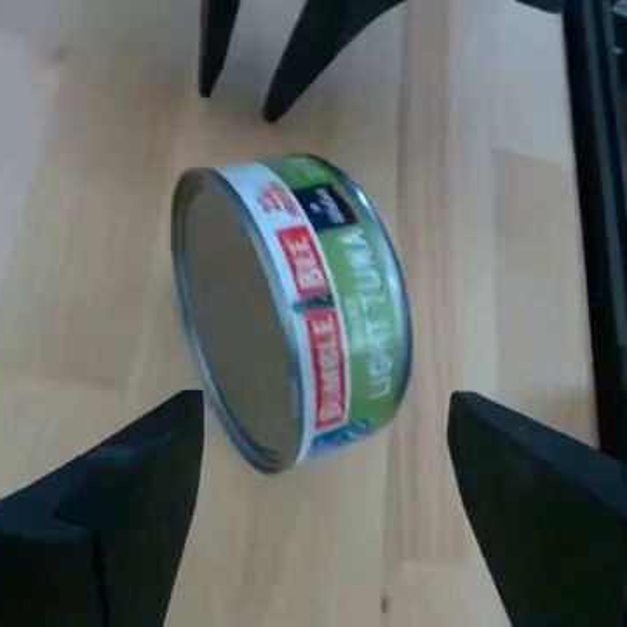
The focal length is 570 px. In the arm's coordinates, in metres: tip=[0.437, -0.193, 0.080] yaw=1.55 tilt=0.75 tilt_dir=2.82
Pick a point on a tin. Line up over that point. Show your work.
Tin: pixel (286, 270)
Where the gripper would land: (224, 462)
Error right in the picture ~ -0.004 m
Error up in the picture ~ 0.032 m
Picture right, in the arm's axes = (cos(yaw), sin(yaw)) = (cos(1.55), sin(1.55)) = (0.021, 1.000)
Picture up, in the arm's axes = (-sin(yaw), cos(yaw)) = (-1.000, 0.021)
Move = error right * picture right + error up * picture up = -0.004 * (0.021, 1.000) + 0.032 * (-1.000, 0.021) = (-0.032, -0.003) m
New position = tip + move = (0.437, -0.193) + (-0.032, -0.003) = (0.405, -0.196) m
Length of the move = sqrt((-0.032)**2 + (-0.003)**2) = 0.032 m
Already lined up (within 0.02 m)? 0.032 >= 0.02, so no
